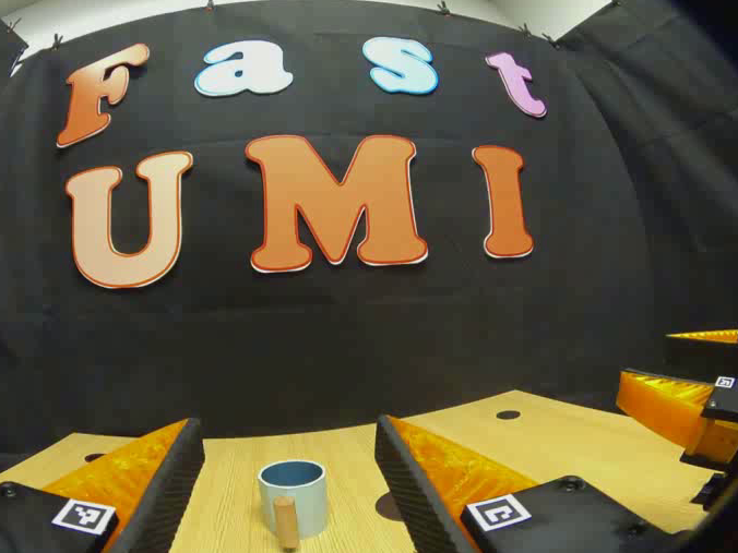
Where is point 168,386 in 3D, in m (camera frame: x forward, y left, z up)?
(0.651, 0.437, -0.286)

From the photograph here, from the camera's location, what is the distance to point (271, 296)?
0.733 metres

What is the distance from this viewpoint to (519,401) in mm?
749

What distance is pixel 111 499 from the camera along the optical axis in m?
0.058

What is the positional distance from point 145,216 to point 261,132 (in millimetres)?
359

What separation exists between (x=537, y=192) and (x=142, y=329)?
112.2 centimetres

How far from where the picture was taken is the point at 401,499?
0.099 meters

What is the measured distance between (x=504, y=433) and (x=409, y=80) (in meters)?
0.998

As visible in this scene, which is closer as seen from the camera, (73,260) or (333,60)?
(73,260)

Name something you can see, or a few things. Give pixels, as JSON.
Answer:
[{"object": "bench", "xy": [571, 442]}]

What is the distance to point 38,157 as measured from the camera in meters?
0.565

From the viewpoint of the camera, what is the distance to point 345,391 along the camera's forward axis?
2.457 ft

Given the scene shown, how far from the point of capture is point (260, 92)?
2.440 ft

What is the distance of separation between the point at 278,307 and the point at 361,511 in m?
0.507

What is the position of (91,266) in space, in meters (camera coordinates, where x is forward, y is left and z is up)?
(0.613, 0.627, 0.030)

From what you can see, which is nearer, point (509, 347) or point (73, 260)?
point (73, 260)

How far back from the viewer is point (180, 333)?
67.2 centimetres
